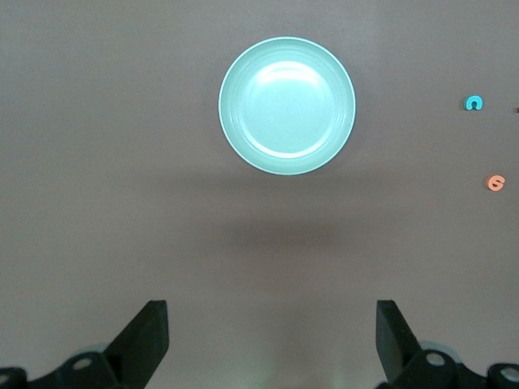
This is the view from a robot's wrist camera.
The axial distance from the jaws to the green plate at (287, 96) is 379 mm.
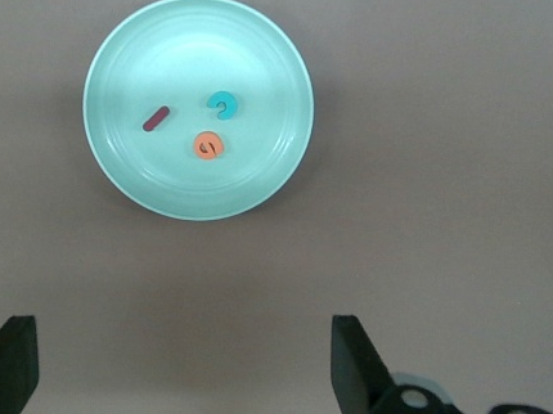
The axial distance from the jaws to the green plate at (185, 54) is 284 mm.
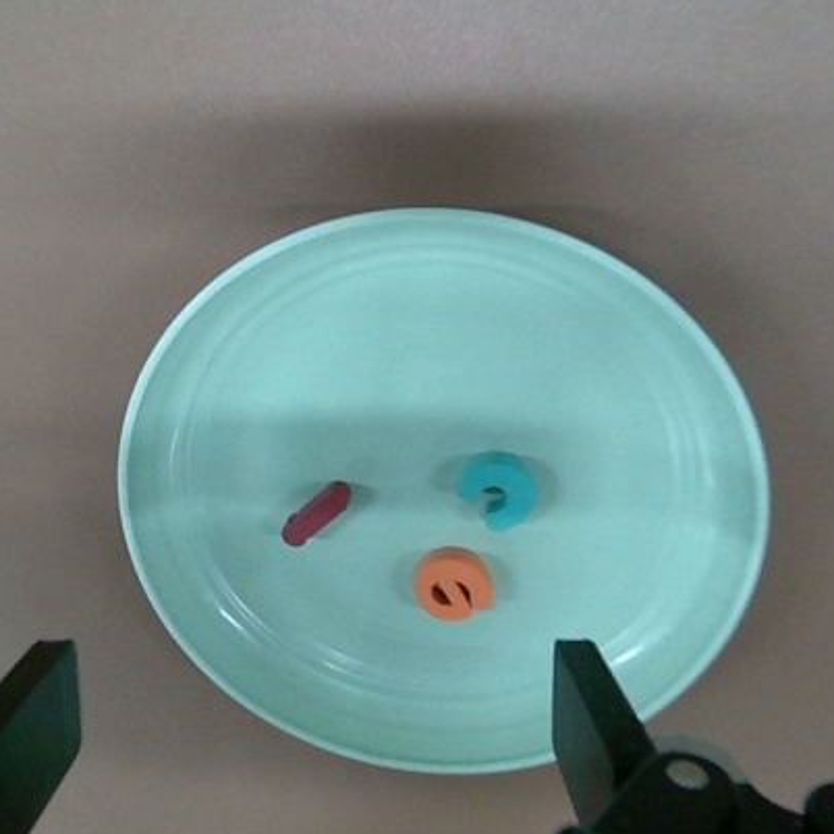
The axial distance from the jaws to the green plate at (378, 349) is 91 mm.
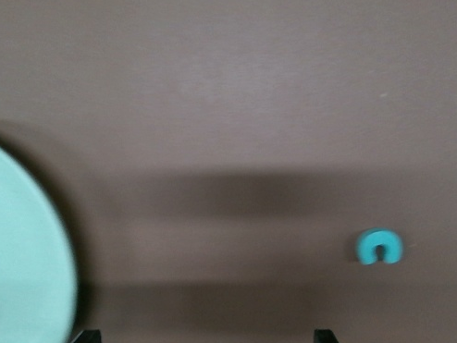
The axial distance from the jaws to the green plate at (1, 246) is 72 mm.
